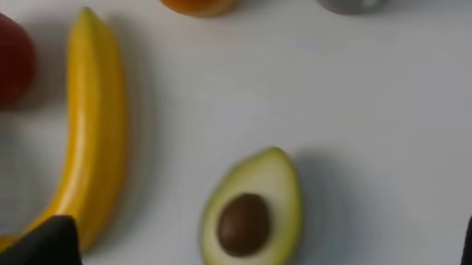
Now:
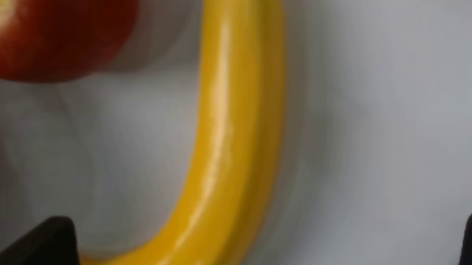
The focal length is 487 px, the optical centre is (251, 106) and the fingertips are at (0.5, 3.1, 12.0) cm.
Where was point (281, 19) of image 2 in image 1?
[115, 55]
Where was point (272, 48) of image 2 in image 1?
[107, 71]
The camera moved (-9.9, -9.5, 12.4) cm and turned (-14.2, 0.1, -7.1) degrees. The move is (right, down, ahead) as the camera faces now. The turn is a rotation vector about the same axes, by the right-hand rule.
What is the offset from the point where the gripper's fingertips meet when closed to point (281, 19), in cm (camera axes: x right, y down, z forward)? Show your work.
Match in image 1: (115, 55)
Lens distortion: small
Without the rotation = (115, 55) rotated by (14.2, -0.1, 7.1) degrees = (121, -91)
Disparity in x = 121 - 281 = -160 px
Pixels from centre = 121 - 251 = -130 px
Depth = (focal length × move right - pixels from centre × move ahead) / disparity = (487 × (-9.9) - (-130) × 12.4) / (-160) = (-4821.3 - (-1612)) / (-160) = -3209.3 / (-160) = 20.1 cm
Right of the camera = (x - centre x) × depth / focal length = (281 - 251) × 20.1 / 487 = 1.2 cm
Down from the camera = (y - centre y) × depth / focal length = (19 - 106) × 20.1 / 487 = -3.6 cm
Offset = (right, down, depth) - fingertips = (1.2, -3.6, 20.1) - (0.5, 3.1, 12.0) = (0.7, -6.7, 8.1) cm
Would the fingertips close on that exact spot? no
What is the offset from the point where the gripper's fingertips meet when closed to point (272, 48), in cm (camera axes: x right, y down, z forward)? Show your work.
Match in image 1: (107, 71)
Lens distortion: small
Without the rotation = (107, 71) rotated by (14.2, -0.1, 7.1) degrees = (112, -74)
Disparity in x = 112 - 272 = -160 px
Pixels from centre = 112 - 251 = -139 px
Depth = (focal length × move right - pixels from centre × move ahead) / disparity = (487 × (-9.9) - (-139) × 12.4) / (-160) = (-4821.3 - (-1723.6)) / (-160) = -3097.7 / (-160) = 19.4 cm
Right of the camera = (x - centre x) × depth / focal length = (272 - 251) × 19.4 / 487 = 0.8 cm
Down from the camera = (y - centre y) × depth / focal length = (48 - 106) × 19.4 / 487 = -2.3 cm
Offset = (right, down, depth) - fingertips = (0.8, -2.3, 19.4) - (0.5, 3.1, 12.0) = (0.3, -5.4, 7.4) cm
Would the fingertips close on that exact spot? no
